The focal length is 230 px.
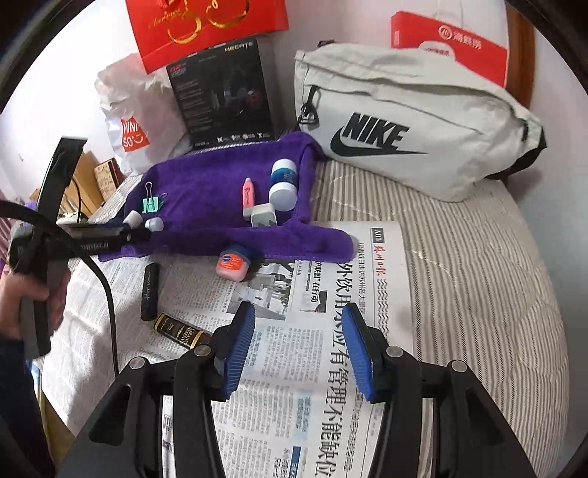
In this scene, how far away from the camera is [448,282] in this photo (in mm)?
199

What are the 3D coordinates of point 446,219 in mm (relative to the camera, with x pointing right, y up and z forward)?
(197, 41, 253)

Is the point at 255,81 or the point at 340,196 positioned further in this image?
the point at 255,81

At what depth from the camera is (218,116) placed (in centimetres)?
39.8

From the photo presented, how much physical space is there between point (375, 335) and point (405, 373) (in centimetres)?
2.5

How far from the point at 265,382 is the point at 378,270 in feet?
0.482

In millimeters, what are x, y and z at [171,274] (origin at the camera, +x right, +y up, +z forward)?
(-159, -30, 249)

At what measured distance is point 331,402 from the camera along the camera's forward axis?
145mm

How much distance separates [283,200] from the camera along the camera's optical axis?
0.266 m

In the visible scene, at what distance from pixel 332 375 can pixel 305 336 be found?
0.042m

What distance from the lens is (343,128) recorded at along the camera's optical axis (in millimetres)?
288

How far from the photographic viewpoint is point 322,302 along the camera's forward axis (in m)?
0.205

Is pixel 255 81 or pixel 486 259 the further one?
pixel 255 81

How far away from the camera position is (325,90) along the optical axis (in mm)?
274

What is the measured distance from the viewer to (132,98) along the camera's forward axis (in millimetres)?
283

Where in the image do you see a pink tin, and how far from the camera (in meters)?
(233, 263), 0.224 meters

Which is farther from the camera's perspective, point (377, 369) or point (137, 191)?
point (137, 191)

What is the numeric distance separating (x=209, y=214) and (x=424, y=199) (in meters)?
0.307
